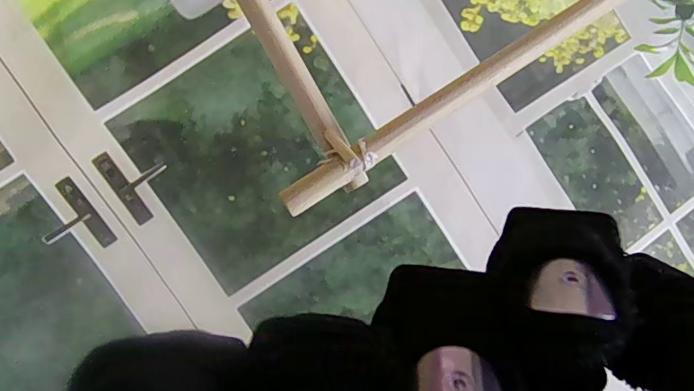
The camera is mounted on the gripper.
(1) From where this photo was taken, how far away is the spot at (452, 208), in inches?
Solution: roughly 19.7 in
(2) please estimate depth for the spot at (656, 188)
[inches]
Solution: roughly 20.2 in
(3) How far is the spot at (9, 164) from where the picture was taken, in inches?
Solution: roughly 19.6 in
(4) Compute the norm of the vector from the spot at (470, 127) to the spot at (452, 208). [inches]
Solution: roughly 3.5 in
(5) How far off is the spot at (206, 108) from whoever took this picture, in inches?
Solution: roughly 19.6 in
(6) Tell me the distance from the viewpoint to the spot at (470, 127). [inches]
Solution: roughly 20.2 in
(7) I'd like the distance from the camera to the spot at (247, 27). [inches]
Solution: roughly 19.7 in
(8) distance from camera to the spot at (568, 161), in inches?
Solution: roughly 20.3 in
